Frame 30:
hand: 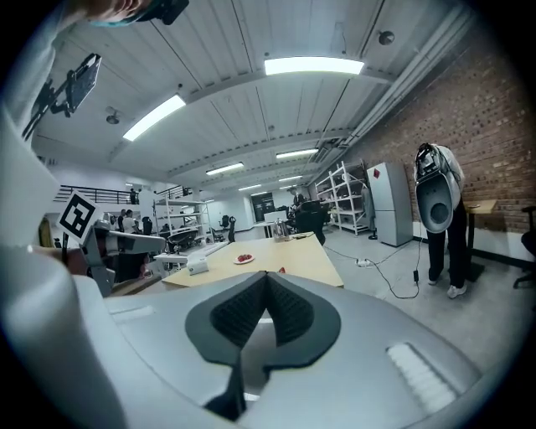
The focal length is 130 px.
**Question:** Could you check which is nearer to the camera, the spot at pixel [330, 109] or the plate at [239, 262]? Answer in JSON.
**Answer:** {"value": "plate at [239, 262]"}

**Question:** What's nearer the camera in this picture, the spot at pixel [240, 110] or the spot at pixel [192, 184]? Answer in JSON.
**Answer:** {"value": "spot at pixel [240, 110]"}

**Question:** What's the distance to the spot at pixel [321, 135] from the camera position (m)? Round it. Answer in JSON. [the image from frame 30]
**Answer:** {"value_m": 2.9}

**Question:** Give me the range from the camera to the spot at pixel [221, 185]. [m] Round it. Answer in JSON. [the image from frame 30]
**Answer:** {"value_m": 5.1}

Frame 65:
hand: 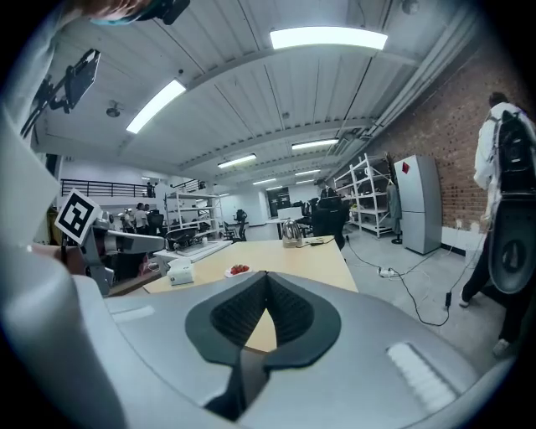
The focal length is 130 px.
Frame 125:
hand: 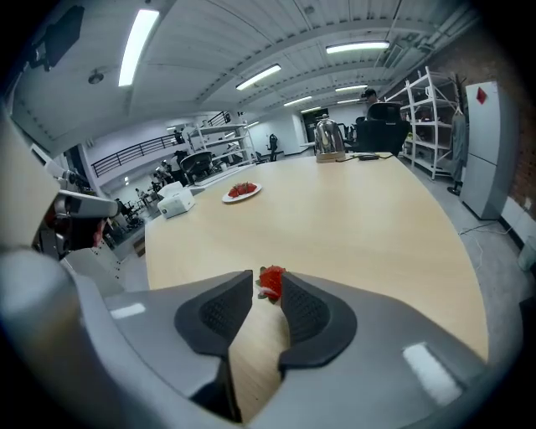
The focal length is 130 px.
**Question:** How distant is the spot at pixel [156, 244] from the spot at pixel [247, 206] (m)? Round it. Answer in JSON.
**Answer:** {"value_m": 0.3}

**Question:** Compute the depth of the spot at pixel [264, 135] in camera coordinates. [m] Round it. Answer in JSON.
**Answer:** {"value_m": 5.8}

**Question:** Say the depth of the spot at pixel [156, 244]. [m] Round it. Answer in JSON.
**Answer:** {"value_m": 0.3}

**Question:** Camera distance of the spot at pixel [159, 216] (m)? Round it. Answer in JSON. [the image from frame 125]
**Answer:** {"value_m": 0.5}

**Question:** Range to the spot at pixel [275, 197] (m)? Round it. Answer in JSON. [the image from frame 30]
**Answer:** {"value_m": 5.2}

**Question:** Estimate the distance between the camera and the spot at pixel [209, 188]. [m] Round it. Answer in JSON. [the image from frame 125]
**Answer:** {"value_m": 0.8}

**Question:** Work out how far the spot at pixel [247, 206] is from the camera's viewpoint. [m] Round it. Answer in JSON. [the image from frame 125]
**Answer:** {"value_m": 0.3}

